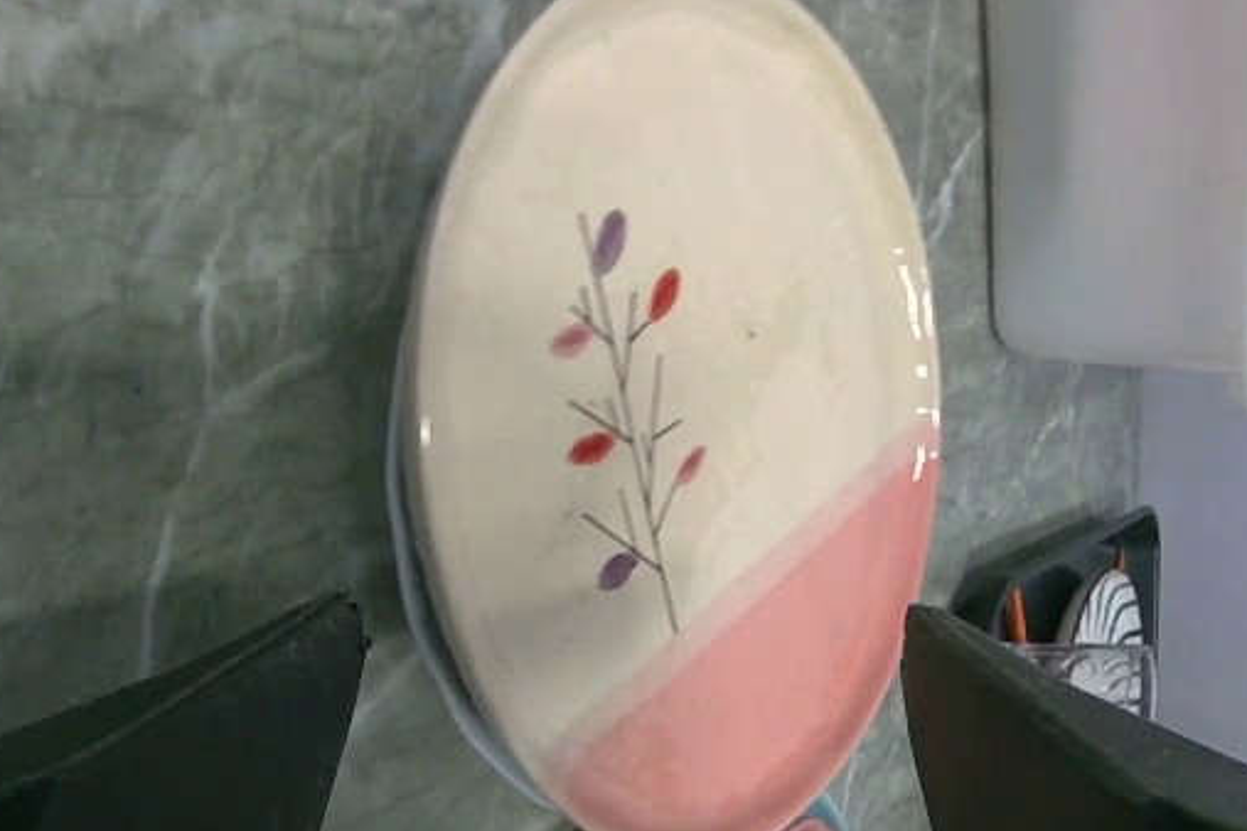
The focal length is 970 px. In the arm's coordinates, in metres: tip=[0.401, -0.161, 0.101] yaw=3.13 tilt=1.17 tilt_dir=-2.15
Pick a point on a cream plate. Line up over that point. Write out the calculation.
Cream plate: at (675, 367)
Going straight down, the gripper lands at: (489, 607)
Offset right in the picture: about 0.055 m
Offset up in the picture: about 0.051 m
Picture right, in the arm's axes = (cos(yaw), sin(yaw)) = (cos(3.13), sin(3.13)) = (-1.000, 0.012)
Picture up, in the arm's axes = (-sin(yaw), cos(yaw)) = (-0.012, -1.000)
Move = offset right * picture right + offset up * picture up = 0.055 * (-1.000, 0.012) + 0.051 * (-0.012, -1.000) = (-0.056, -0.050) m
Goal = tip + move = (0.401, -0.161) + (-0.056, -0.050) = (0.345, -0.211) m
Length of the move = sqrt((-0.056)^2 + (-0.050)^2) = 0.075 m
Lined up already (within 0.02 m)? 0.075 >= 0.02, so no
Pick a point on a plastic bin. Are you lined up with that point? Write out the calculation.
Plastic bin: at (1181, 52)
Going straight down, the gripper lands at: (489, 607)
Offset right in the picture: about 0.310 m
Offset up in the picture: about 0.205 m
Picture right, in the arm's axes = (cos(yaw), sin(yaw)) = (cos(3.13), sin(3.13)) = (-1.000, 0.012)
Picture up, in the arm's axes = (-sin(yaw), cos(yaw)) = (-0.012, -1.000)
Move = offset right * picture right + offset up * picture up = 0.310 * (-1.000, 0.012) + 0.205 * (-0.012, -1.000) = (-0.312, -0.201) m
Goal = tip + move = (0.401, -0.161) + (-0.312, -0.201) = (0.089, -0.362) m
Length of the move = sqrt((-0.312)^2 + (-0.201)^2) = 0.371 m
Lined up (within 0.02 m)? 0.371 >= 0.02, so no
